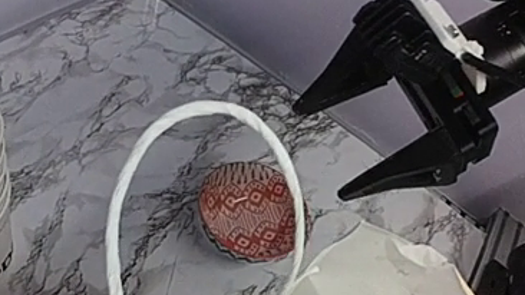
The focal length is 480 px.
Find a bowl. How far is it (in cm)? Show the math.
Location: (246, 199)
Opposite edges: (246, 162), (246, 261)
Apparent span = 261 − 162 = 99 px
Real span ≈ 10.7 cm
Depth = focal length × real span / apparent span = 480 × 10.7 / 99 = 51.9 cm
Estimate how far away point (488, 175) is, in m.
0.714
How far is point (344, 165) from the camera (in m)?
0.662
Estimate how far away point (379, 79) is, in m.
0.294
